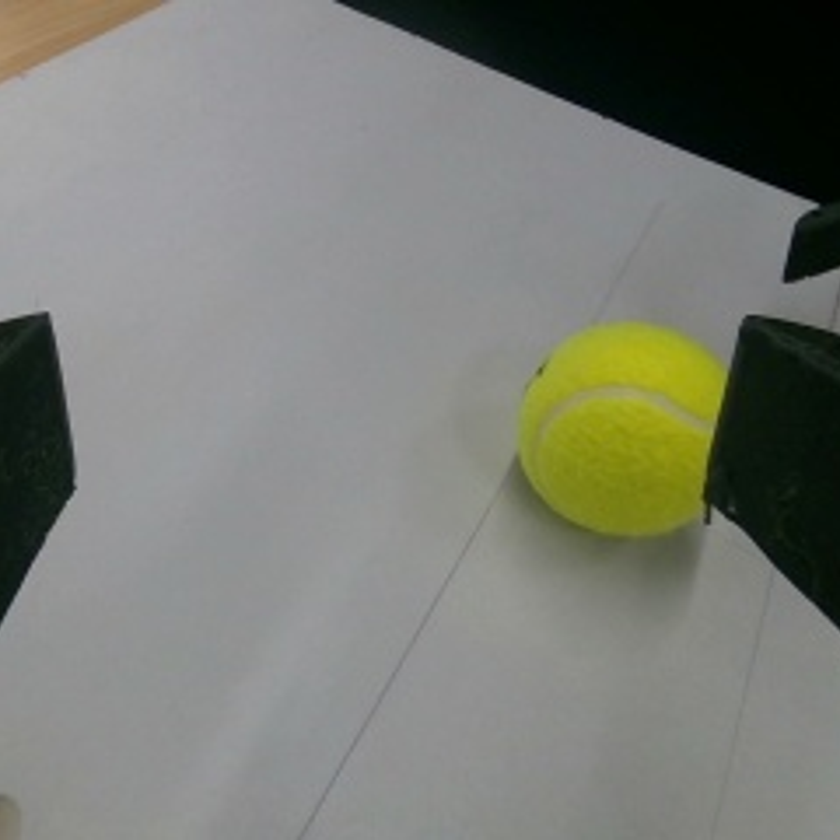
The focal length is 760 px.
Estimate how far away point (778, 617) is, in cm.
24.5
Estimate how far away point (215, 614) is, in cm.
21.7
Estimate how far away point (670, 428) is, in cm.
20.9
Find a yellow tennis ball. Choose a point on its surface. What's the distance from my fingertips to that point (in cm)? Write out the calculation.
Where the fingertips would meet: at (375, 387), depth ~ 10.8 cm
Yellow tennis ball: at (624, 393), depth ~ 21.2 cm
Ahead = object depth - fingertip depth = 21.2 - 10.8 = 10.4 cm
Right of the fingertips ~ 7.4 cm
Down from the fingertips ~ -0.3 cm
Total distance = sqrt(ahead**2 + right**2 + down**2) = sqrt(10.4**2 + 7.4**2 + (-0.3)**2) = 12.8 cm
